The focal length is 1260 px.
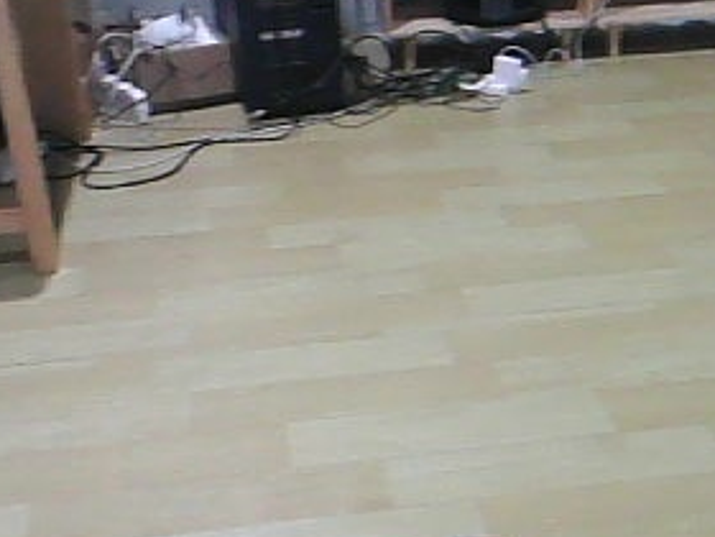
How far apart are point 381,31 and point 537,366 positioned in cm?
177.8

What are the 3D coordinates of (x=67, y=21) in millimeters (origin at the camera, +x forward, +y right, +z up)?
(2960, -658, 561)

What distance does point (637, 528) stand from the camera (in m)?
1.59

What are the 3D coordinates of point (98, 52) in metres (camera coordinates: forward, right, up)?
(3.282, -0.654, 0.547)

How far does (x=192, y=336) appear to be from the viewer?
84.17 inches

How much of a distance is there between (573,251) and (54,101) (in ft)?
4.40

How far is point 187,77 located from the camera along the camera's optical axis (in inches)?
127.37

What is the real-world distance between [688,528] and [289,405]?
633 millimetres

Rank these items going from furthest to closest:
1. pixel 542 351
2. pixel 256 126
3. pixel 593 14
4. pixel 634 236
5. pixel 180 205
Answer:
pixel 593 14
pixel 256 126
pixel 180 205
pixel 634 236
pixel 542 351

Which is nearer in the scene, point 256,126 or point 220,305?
point 220,305

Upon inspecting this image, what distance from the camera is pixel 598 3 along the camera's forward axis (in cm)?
350.3

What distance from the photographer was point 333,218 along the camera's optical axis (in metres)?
2.58

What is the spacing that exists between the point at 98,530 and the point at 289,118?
1699mm

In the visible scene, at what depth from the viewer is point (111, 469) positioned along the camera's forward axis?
178.4 cm

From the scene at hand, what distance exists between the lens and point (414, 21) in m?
3.53

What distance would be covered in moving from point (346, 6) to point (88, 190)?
1.31 m

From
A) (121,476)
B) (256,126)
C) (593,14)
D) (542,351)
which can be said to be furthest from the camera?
(593,14)

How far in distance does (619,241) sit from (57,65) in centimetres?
139.1

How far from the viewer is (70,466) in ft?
5.89

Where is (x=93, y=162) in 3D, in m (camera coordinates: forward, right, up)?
(2.948, -0.602, 0.242)

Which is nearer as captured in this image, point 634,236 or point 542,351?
point 542,351

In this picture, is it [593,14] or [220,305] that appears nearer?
[220,305]

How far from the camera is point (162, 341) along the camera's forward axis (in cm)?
212.4
